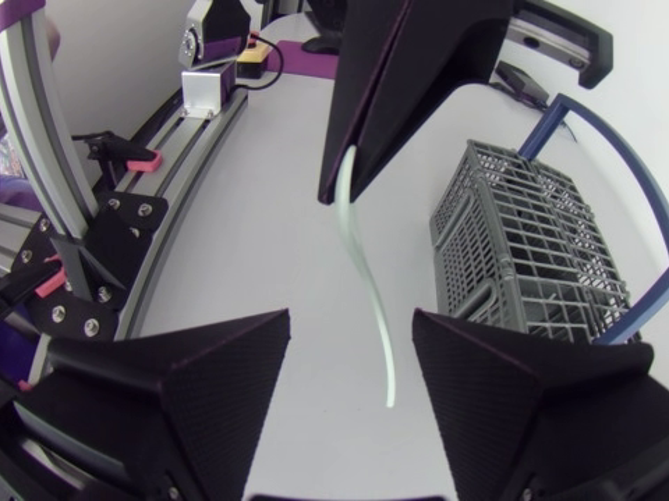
checking depth order, the spot at (527,288) or the spot at (130,46) nearer the camera? Use a full sentence.
Measured from the camera, the closer of the spot at (527,288) and the spot at (130,46) is the spot at (527,288).
How far does the camera sit from the spot at (173,130) in meters? Use a full sentence.
From the lens, the spot at (173,130) is about 0.354 metres away.
Compare the spot at (102,312) with the spot at (601,163): which one is closer to the camera? Use a full sentence.
Of the spot at (102,312) and the spot at (601,163), nearest the camera position is the spot at (102,312).
Does the spot at (133,41) sit beyond the 0.5 metres mark from the camera? Yes or no?
Yes.
What's the range from the camera to the spot at (450,11) in meters? Use a full sentence.
The spot at (450,11) lies at roughly 0.070 metres from the camera.
